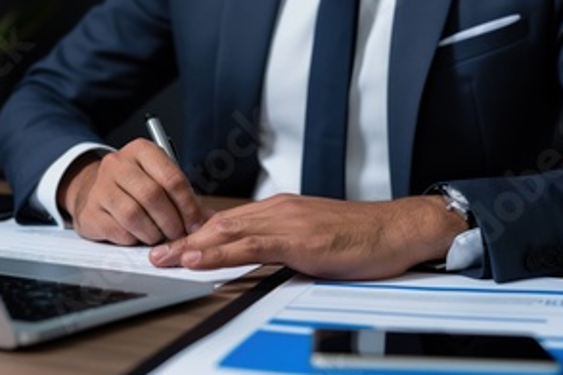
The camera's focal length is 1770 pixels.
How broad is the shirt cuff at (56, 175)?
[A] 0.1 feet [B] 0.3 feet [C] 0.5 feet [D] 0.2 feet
[D]
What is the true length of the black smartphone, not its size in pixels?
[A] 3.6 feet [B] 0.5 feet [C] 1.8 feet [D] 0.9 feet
[B]
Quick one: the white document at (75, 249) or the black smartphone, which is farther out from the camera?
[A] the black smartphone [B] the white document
[B]
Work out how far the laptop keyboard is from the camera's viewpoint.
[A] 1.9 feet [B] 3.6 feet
[B]
